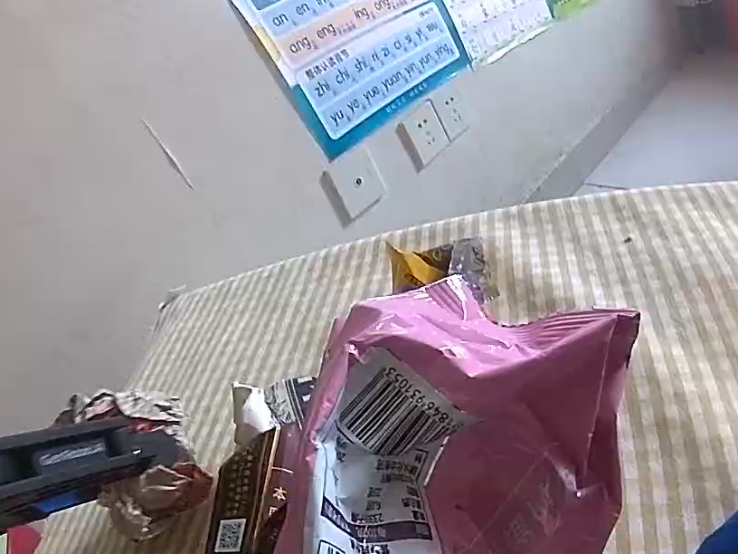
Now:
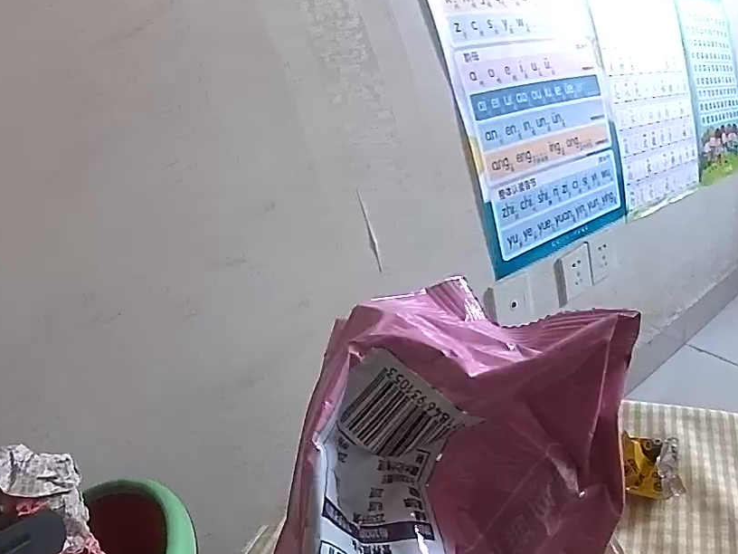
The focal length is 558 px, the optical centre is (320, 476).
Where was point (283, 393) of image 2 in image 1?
[123, 339]
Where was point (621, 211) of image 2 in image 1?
[463, 60]
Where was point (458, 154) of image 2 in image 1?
[245, 48]
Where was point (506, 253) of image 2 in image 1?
[334, 131]
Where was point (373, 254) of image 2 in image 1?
[177, 172]
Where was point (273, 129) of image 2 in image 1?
[33, 89]
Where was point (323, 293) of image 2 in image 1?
[133, 227]
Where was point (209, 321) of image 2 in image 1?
[22, 292]
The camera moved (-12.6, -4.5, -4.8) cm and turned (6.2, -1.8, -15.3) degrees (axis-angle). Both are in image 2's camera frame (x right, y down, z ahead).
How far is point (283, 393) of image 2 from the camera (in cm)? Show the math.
Match in image 1: (123, 339)
Lens distortion: too large to triangulate
Depth ≈ 69.0 cm
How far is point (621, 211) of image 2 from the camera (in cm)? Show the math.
Match in image 1: (463, 60)
Lens distortion: too large to triangulate
Depth ≈ 86.3 cm
